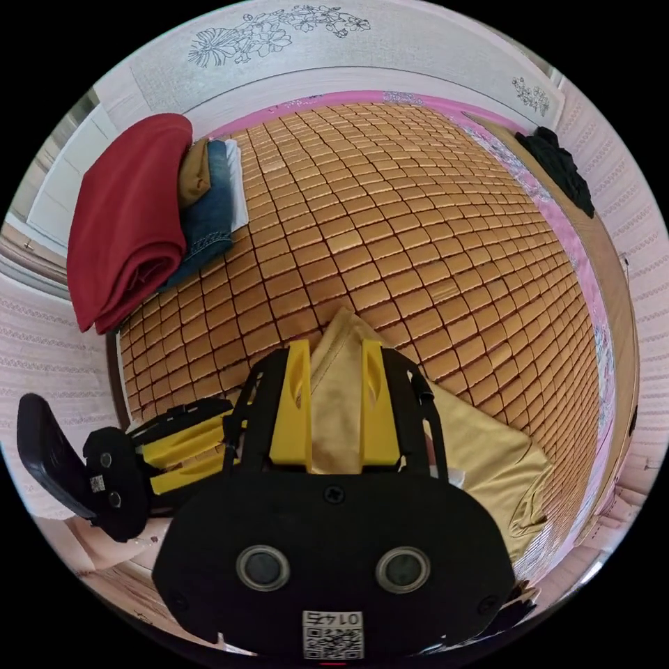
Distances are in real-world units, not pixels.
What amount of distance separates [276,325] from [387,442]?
0.476ft

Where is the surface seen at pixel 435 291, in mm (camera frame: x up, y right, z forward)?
(50, 99, 176)

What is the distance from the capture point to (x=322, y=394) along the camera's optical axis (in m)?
0.17

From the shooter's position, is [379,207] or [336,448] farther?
[379,207]

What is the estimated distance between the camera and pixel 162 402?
0.17m

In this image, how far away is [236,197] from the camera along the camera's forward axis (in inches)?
7.30

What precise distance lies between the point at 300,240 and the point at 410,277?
0.12 m

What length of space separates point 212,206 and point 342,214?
14.2 centimetres

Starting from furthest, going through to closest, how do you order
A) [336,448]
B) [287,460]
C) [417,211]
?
[417,211], [336,448], [287,460]

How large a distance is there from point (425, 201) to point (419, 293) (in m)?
0.13

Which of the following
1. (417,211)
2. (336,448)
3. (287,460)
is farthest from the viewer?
(417,211)

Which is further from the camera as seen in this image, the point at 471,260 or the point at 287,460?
the point at 471,260

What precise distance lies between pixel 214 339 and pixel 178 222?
0.12 metres

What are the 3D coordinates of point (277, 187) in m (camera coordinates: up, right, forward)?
(0.200, -0.074, 0.202)

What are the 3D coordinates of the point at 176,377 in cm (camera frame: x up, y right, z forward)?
(-3.9, -17.6, 17.5)

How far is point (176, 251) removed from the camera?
12.6 centimetres

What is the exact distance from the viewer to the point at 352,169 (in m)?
0.20

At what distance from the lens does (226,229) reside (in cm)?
16.0

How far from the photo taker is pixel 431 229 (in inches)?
7.30

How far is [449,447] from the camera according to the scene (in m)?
0.16

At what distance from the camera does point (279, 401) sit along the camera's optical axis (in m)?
0.08

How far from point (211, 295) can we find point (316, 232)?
13.2 centimetres
